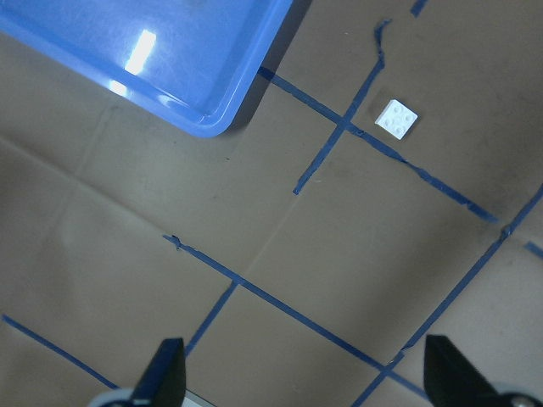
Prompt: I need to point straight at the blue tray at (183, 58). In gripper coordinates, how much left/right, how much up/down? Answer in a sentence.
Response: To line the gripper up with the blue tray at (183, 58) in its own frame, it should move 116 millimetres to the left and 191 millimetres up.

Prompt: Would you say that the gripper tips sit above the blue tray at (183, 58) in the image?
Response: No.

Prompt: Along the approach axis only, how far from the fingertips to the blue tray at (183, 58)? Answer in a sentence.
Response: The along-axis distance from the fingertips to the blue tray at (183, 58) works out to 318 millimetres.

